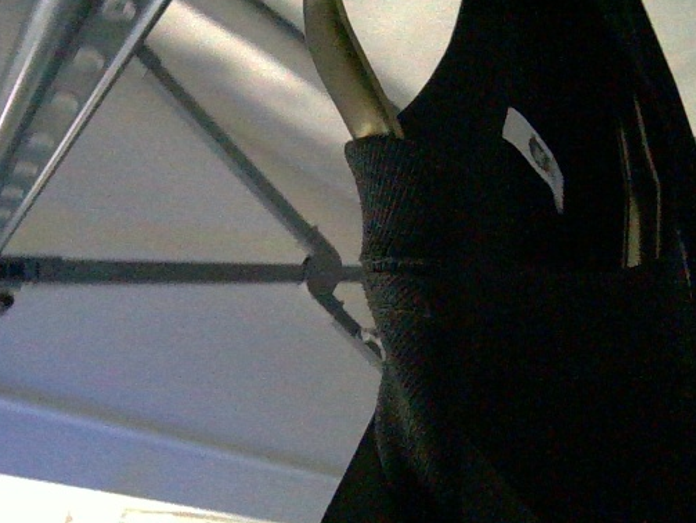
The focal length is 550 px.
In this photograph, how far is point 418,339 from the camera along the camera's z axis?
0.232 ft

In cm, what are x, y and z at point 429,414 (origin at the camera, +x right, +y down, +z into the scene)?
(1.1, 2.0, 7.2)

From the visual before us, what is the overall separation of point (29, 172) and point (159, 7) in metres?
0.226

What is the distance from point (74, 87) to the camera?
0.363 metres

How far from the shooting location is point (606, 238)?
0.616 feet

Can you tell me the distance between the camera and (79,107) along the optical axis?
15.29 inches

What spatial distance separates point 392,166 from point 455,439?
0.121 ft

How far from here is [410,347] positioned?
2.79 inches

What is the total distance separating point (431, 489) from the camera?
0.069 metres

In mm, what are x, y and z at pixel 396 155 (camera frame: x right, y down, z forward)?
(6, -14, 73)

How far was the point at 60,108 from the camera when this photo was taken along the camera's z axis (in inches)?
15.08

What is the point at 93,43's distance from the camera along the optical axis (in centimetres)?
32.8

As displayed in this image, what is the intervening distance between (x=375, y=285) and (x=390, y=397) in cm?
1.6

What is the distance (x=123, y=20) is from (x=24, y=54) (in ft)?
0.201
